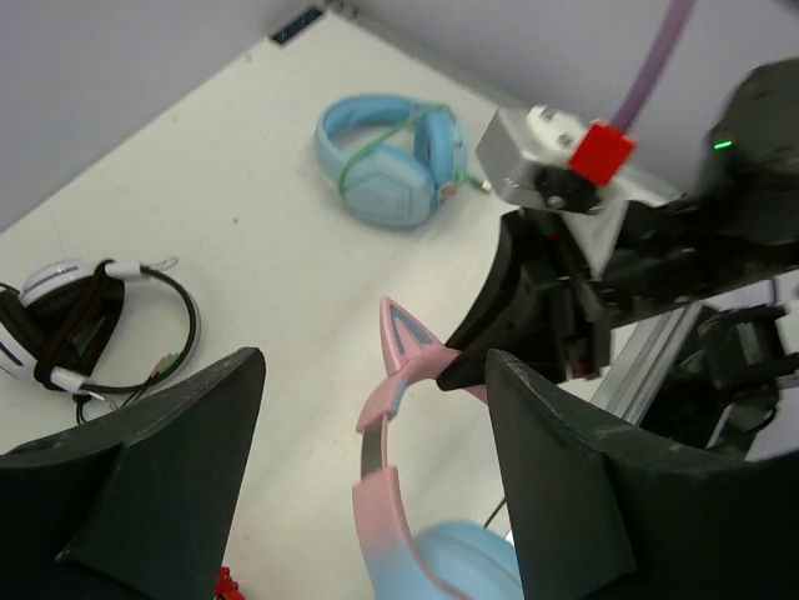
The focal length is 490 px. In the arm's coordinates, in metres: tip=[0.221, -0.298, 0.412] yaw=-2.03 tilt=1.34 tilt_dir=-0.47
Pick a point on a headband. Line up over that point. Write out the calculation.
Headband: pixel (375, 451)
Spot straight below the gripper: (371, 430)
Gap right in the picture: about 0.002 m
Gap up in the picture: about -0.010 m
Picture right, in the arm's axes = (cos(yaw), sin(yaw)) = (cos(-2.03), sin(-2.03)) = (-0.443, -0.896)
Picture up, in the arm's axes = (-sin(yaw), cos(yaw)) = (0.896, -0.443)
Move = gap right * picture right + gap up * picture up = 0.002 * (-0.443, -0.896) + (-0.010) * (0.896, -0.443) = (-0.010, 0.003) m
Target = tip + move = (0.221, -0.298) + (-0.010, 0.003) = (0.211, -0.295) m
Distance to move = sqrt((-0.010)^2 + 0.003^2) = 0.010 m
Already lined up (within 0.02 m)? 0.010 < 0.02, so yes
